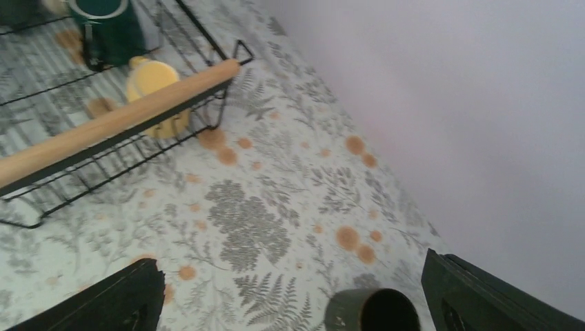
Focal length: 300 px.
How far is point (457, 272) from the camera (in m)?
0.081
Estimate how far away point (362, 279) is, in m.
0.471
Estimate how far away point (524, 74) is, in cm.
33.0
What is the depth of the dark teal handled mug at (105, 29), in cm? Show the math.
Real size: about 8.0 cm
Endpoints: (82, 36), (138, 20)
Apparent size = sqrt((138 - 82)^2 + (36 - 20)^2) = 58 px
Distance = focal length * real size / apparent size = 300 * 8.0 / 58 = 41.4 cm
